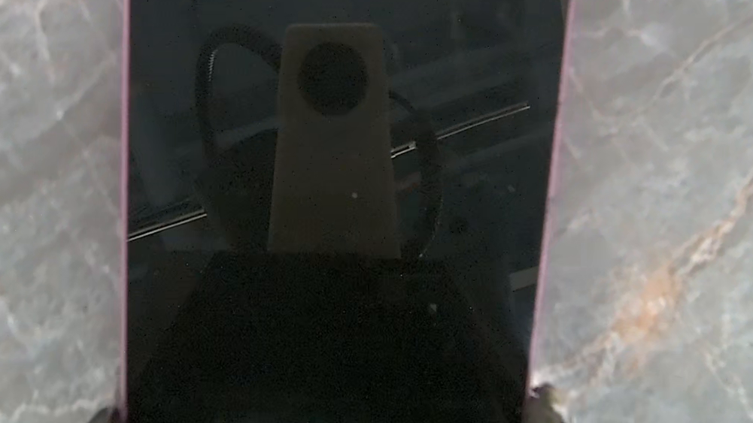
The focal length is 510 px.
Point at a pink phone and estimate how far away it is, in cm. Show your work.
Location: (345, 34)
Edges: (127, 242), (542, 259)
Size in the image = √((542 − 127)² + (259 − 242)²) = 415 px
Real size ≈ 7.6 cm
Distance from the camera = focal length × real size / size in the image = 510 × 7.6 / 415 = 9.3 cm
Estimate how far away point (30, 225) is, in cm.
9.3
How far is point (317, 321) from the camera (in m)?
0.09
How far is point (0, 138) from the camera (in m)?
0.09
